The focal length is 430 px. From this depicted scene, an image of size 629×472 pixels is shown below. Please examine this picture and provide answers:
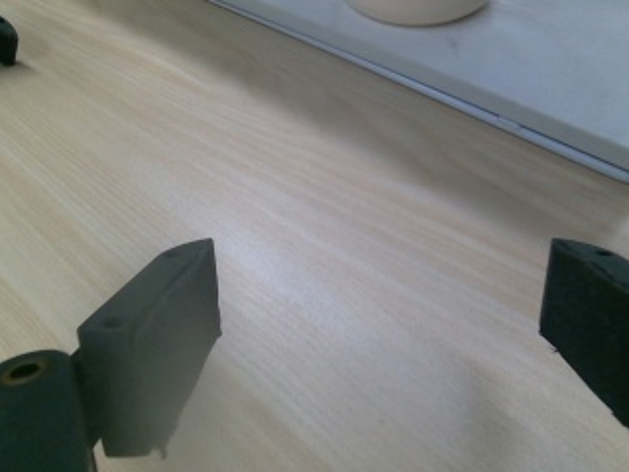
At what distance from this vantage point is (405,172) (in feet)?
0.578

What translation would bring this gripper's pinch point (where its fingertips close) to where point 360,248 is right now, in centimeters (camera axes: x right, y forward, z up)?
(0.1, 4.6, 0.2)

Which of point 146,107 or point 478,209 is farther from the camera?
point 146,107

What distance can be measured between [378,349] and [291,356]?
28 mm

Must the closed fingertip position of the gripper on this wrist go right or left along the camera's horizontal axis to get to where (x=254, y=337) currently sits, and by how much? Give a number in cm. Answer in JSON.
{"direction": "left", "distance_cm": 3.6}

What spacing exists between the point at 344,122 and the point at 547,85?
0.088 metres

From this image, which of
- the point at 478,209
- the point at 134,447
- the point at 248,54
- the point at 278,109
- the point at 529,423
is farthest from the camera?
the point at 248,54

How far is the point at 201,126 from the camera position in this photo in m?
0.205

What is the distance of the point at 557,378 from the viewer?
12.4 cm

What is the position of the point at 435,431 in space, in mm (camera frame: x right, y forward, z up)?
(35, 120, -56)

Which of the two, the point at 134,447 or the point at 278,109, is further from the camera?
the point at 278,109

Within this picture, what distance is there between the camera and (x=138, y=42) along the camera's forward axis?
0.835 feet

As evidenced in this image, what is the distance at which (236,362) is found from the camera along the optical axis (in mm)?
138

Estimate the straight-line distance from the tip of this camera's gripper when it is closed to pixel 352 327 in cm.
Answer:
3.8

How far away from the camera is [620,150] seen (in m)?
0.153

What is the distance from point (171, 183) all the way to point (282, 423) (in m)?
0.111

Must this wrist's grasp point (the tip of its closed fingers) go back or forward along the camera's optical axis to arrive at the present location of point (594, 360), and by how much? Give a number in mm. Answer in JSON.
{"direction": "back", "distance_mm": 33}

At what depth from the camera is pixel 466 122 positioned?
0.189m

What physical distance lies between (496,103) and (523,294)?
0.084m

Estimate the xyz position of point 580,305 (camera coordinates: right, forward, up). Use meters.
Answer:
(0.053, 0.082, -0.014)

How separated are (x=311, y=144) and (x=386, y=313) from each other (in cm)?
8.6

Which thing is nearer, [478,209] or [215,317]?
[215,317]

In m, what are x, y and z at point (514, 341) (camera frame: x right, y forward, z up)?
(0.064, 0.132, -0.034)

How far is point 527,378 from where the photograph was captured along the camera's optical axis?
0.410ft

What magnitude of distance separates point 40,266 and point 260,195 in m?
0.088

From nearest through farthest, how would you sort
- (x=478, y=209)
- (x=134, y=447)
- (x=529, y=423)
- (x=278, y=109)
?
(x=134, y=447) → (x=529, y=423) → (x=478, y=209) → (x=278, y=109)

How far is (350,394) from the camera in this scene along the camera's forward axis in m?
0.129
